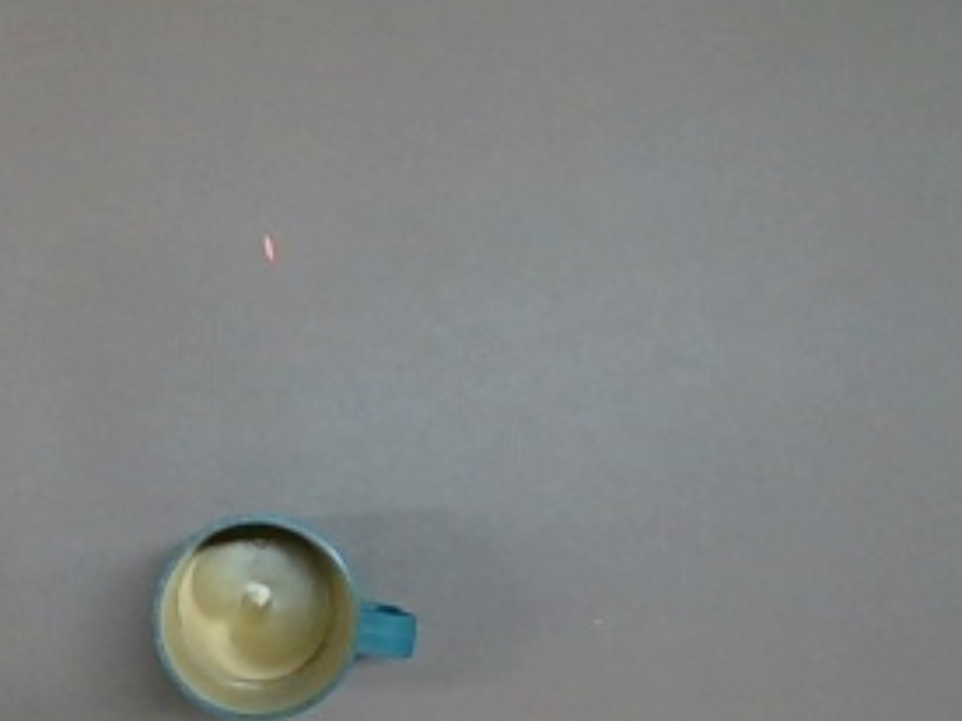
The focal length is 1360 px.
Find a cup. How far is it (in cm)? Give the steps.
Pixel: (260, 624)
Endpoints: (167, 665), (347, 571)
Span in the image = √((347 - 167)² + (665 - 571)²) = 203 px
True span ≈ 9.0 cm
Distance = focal length × true span / span in the image = 1360 × 9.0 / 203 = 60.3 cm
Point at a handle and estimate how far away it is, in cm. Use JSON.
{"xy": [386, 628], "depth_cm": 61.3}
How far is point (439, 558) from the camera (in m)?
0.635
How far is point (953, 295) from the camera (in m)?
0.635
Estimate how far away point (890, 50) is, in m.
0.630
